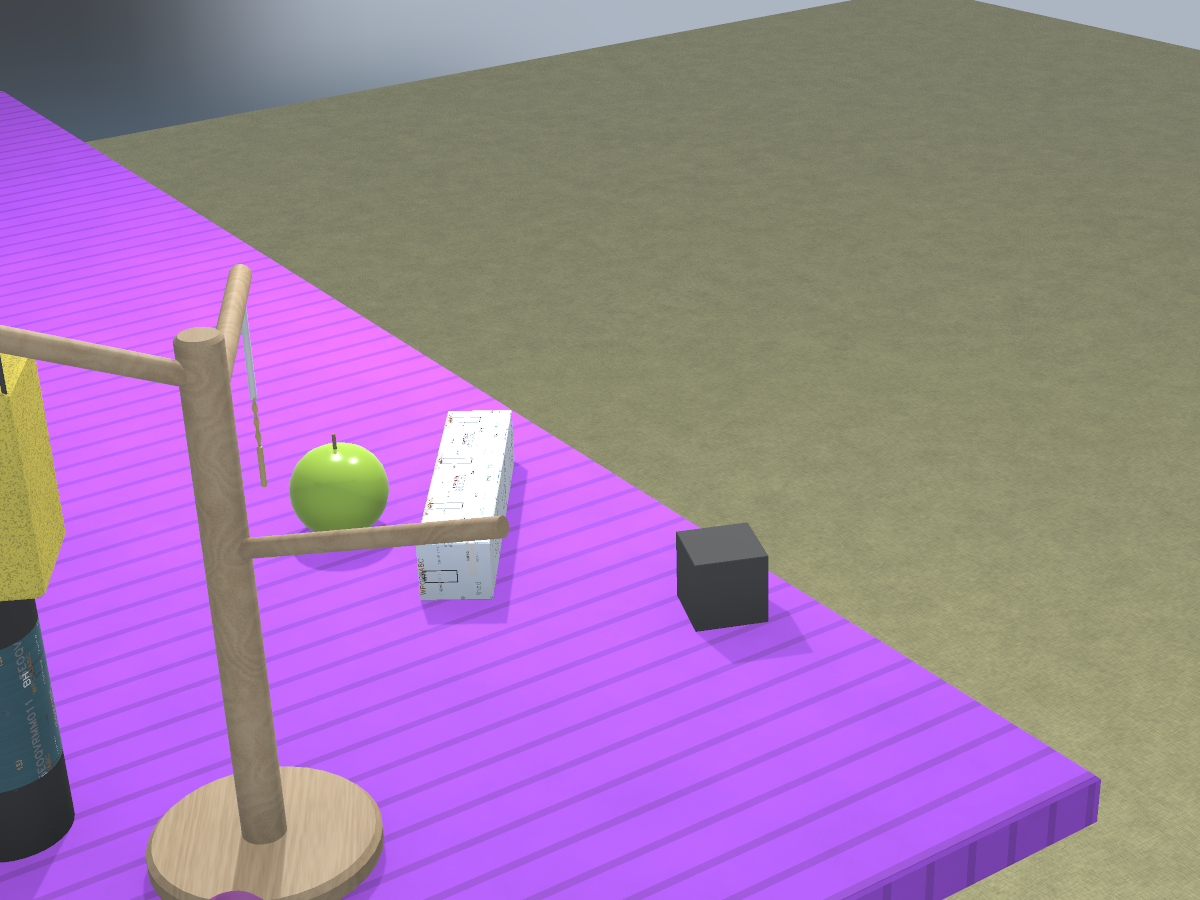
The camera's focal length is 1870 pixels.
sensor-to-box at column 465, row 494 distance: 1167 mm
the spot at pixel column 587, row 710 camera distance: 1012 mm
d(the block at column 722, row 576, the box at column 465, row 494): 187 mm
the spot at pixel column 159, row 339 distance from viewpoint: 1532 mm
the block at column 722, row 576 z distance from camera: 1071 mm
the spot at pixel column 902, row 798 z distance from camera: 931 mm
